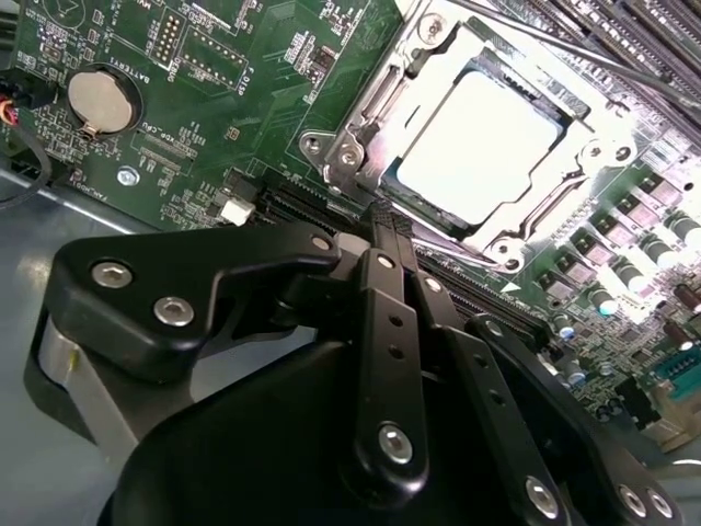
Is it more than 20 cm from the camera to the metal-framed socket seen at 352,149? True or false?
false
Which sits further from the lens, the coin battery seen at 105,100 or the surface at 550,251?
the surface at 550,251
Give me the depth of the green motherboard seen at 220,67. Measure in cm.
about 13.9 cm
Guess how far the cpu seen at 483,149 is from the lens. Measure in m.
about 0.144 m
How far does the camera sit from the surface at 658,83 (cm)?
about 13.8 cm
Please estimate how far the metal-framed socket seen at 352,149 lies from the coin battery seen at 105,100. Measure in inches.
about 3.2 in
